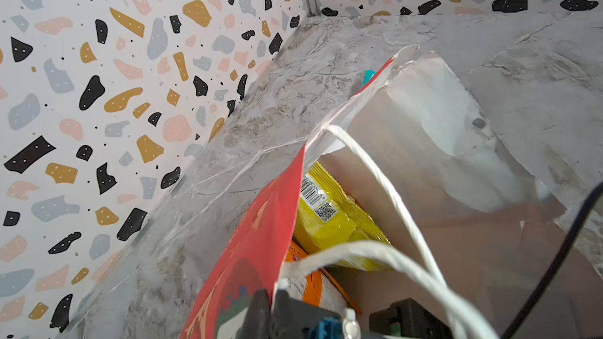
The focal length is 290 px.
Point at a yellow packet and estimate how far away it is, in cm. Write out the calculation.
Location: (330, 222)
Edges: (304, 249), (354, 201)
Apparent size = √((354 - 304)² + (249 - 201)²) = 69 px
Physical size ≈ 6.6 cm
Distance from the camera = focal length · physical size / apparent size = 290 · 6.6 / 69 = 27.7 cm
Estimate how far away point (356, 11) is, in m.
0.742
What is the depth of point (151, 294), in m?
0.419
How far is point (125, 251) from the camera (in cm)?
48.3
